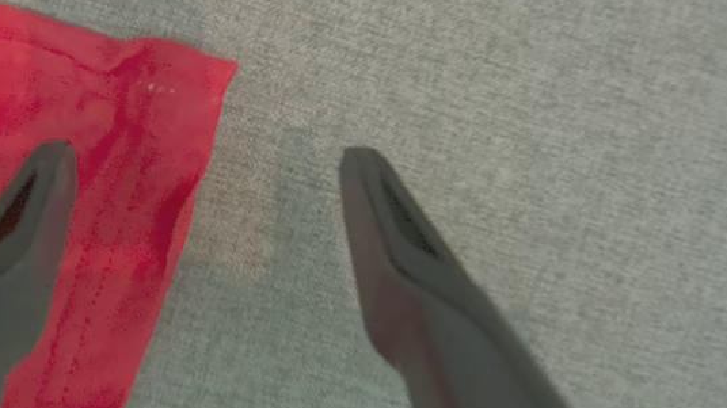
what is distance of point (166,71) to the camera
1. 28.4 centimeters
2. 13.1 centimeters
2
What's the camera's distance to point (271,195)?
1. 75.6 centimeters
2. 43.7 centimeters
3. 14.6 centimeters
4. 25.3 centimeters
3
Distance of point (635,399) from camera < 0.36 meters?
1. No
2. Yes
2
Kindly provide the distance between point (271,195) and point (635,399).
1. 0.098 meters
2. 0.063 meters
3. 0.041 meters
1
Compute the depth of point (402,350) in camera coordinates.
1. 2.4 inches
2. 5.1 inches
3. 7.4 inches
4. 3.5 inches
4
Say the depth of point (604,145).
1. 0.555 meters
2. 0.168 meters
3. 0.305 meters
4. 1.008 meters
2
